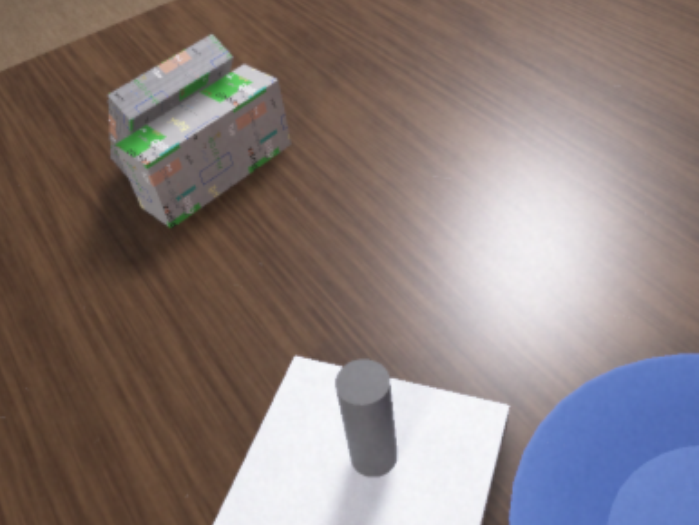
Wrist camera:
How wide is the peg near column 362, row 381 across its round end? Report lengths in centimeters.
2.4

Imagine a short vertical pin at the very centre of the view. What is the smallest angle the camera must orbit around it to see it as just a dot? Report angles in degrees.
45

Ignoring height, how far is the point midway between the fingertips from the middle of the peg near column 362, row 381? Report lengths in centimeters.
13.6

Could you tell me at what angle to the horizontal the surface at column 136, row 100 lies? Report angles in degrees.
32

